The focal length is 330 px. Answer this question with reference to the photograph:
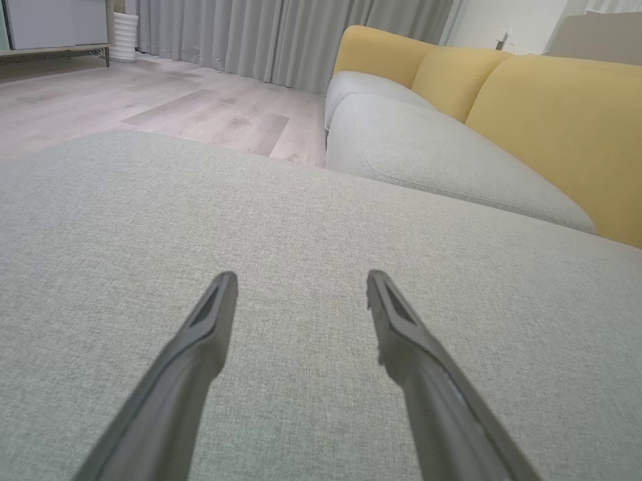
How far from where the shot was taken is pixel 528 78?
47.81 inches

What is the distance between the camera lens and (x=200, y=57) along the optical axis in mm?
3455

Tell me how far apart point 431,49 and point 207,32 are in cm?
226.9

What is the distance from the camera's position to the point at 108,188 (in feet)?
0.95

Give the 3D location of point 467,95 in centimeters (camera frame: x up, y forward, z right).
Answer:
(71.2, 165.3, 71.6)

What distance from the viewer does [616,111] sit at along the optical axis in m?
0.82

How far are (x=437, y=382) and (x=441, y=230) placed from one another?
0.31m

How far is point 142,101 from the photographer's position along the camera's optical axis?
189.4 cm

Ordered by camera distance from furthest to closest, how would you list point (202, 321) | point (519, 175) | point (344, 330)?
point (519, 175)
point (344, 330)
point (202, 321)

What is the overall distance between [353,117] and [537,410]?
1068mm

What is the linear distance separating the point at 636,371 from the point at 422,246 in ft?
0.61

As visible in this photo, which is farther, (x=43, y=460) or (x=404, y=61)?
(x=404, y=61)

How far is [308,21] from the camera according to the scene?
327.2cm

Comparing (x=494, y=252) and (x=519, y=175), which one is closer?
(x=494, y=252)

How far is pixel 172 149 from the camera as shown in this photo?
411mm

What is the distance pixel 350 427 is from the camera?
0.17 metres

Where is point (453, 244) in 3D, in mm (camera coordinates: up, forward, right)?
(-4, 338, 133)

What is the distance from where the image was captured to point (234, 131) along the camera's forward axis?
177.2cm

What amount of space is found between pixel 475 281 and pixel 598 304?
0.13m

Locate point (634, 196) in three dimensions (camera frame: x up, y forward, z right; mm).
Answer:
(94, 711, 669)

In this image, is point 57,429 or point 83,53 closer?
point 57,429

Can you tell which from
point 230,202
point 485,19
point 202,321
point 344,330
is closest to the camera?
point 202,321

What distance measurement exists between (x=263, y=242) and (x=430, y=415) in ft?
0.71
